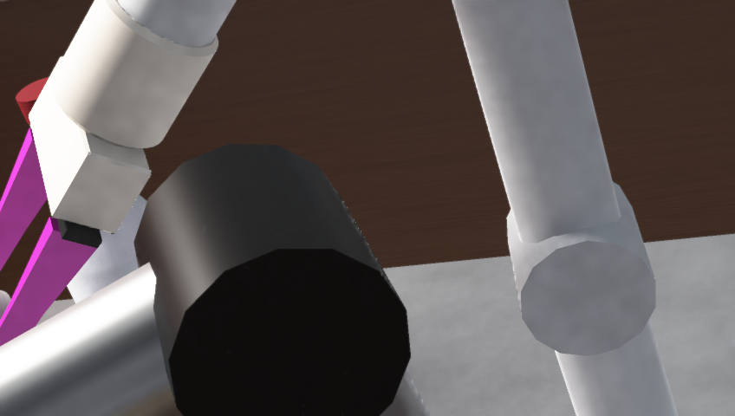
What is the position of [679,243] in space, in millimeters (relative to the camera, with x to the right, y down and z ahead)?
(226, 25, 1207)

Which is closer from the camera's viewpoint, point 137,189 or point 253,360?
point 253,360

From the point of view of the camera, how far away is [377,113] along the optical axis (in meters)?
3.608

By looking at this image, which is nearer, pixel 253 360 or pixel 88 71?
pixel 253 360

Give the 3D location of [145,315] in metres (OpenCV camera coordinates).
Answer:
(-0.068, 0.033, 0.509)

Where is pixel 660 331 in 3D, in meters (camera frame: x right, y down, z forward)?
(0.199, 0.084, 1.125)

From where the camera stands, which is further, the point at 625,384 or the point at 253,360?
the point at 625,384

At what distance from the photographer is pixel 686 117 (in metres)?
3.165

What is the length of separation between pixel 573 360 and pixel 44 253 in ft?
0.936

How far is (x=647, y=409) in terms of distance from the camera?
0.905 m

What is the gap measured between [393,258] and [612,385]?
7.161ft

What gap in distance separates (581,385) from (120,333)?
439 mm

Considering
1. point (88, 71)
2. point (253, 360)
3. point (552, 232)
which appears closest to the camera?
point (253, 360)

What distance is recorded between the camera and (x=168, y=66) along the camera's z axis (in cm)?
78.6

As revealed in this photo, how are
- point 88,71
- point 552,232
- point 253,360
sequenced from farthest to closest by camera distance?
point 552,232
point 88,71
point 253,360

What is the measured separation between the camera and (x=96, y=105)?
796 mm

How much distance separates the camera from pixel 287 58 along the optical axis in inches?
158.39

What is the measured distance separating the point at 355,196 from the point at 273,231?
9.318 ft

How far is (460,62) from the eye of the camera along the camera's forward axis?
3.690m

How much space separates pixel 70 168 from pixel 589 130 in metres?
0.257

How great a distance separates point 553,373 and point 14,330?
410mm

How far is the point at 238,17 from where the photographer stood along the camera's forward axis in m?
4.354

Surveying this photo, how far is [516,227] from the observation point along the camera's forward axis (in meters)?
0.892
